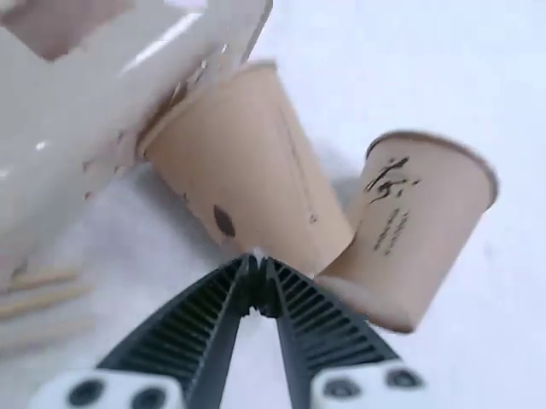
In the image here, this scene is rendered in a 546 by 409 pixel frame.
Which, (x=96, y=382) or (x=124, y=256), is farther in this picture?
(x=124, y=256)

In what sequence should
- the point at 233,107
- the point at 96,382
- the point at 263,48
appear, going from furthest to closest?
the point at 263,48 → the point at 233,107 → the point at 96,382

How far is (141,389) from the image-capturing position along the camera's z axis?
0.071m

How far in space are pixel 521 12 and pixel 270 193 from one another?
43.9cm

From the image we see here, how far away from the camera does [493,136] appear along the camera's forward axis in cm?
33.3

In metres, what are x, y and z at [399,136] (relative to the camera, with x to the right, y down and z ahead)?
(0.070, -0.034, 0.208)

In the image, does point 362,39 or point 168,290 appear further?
point 362,39

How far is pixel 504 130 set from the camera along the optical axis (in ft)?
1.121

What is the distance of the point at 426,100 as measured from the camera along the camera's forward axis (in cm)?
31.5

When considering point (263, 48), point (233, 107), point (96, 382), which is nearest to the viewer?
point (96, 382)

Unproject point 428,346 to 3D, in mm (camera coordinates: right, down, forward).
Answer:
(99, 91, 240)

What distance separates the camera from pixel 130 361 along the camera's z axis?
0.272ft

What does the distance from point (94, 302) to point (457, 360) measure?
0.217 metres

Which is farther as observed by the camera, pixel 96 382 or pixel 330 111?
pixel 330 111

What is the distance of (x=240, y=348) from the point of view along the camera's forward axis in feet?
0.653

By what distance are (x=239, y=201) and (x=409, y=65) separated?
232 millimetres

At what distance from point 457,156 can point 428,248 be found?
0.049 meters

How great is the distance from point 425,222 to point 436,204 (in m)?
0.011

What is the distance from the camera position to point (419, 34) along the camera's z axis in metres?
0.340

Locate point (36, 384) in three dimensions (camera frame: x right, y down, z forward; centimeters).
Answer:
(-9.7, 7.7, 16.1)

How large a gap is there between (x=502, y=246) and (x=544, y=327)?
65mm

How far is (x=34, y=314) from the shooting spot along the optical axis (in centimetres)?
16.9

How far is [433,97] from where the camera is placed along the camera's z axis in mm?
319
